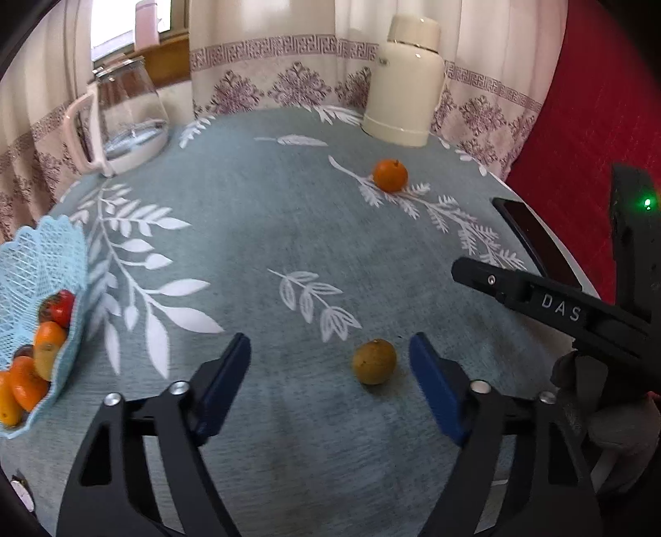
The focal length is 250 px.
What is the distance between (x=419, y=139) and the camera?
1.240ft

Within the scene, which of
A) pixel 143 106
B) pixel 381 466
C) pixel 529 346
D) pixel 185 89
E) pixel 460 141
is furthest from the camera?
pixel 460 141

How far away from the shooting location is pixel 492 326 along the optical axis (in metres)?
0.166

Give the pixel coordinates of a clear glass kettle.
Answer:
[123, 120]

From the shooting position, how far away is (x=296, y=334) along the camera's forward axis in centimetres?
15.6

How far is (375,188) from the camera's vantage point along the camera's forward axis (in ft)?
0.894

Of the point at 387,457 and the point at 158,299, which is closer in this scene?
the point at 387,457

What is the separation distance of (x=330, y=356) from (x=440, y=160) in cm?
35.8

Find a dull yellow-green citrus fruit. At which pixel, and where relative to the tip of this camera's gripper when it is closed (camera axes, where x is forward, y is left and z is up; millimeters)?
(374, 362), offset (-3, -25, -14)

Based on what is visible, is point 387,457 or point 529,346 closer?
point 387,457

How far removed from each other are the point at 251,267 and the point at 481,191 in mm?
322

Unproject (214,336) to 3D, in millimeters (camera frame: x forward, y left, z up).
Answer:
(149, 74, -42)

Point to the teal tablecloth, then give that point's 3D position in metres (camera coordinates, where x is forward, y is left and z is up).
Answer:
(288, 231), at (0.217, 0.034, 0.034)

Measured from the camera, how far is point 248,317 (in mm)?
161

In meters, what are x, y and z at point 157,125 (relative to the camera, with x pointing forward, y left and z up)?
(0.331, 0.314, 0.267)

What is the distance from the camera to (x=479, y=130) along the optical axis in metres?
0.634

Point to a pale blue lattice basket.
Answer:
[37,264]

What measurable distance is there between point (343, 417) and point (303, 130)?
1.319 ft

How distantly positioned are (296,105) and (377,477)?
65.8 centimetres

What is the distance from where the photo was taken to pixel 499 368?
142 millimetres

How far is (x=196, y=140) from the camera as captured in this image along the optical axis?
344 millimetres
